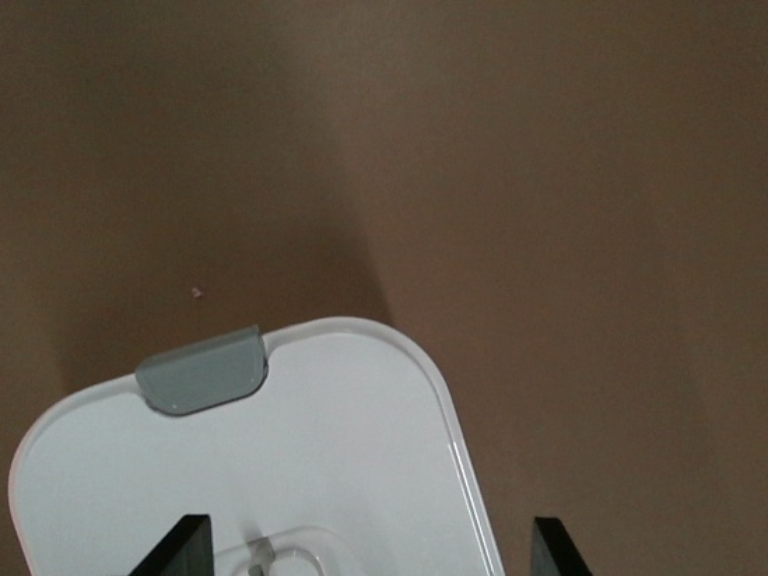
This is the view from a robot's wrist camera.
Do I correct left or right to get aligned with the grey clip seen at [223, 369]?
left
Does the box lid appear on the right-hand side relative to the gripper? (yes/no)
no
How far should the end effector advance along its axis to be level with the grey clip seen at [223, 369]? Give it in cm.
10.9 centimeters
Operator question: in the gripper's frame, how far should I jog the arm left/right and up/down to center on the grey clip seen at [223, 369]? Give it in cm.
left by 8.1 centimeters, up by 3.9 centimeters
